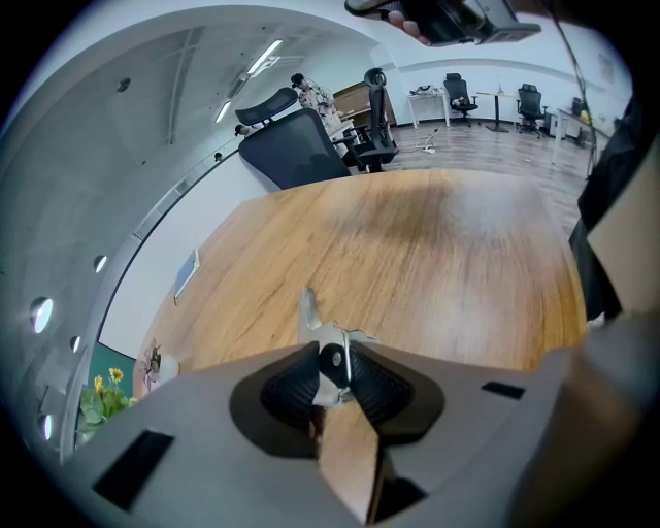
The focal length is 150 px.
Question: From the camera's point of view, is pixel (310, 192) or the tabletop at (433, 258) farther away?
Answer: pixel (310, 192)

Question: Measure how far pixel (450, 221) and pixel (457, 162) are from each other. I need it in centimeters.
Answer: 211.0 centimetres

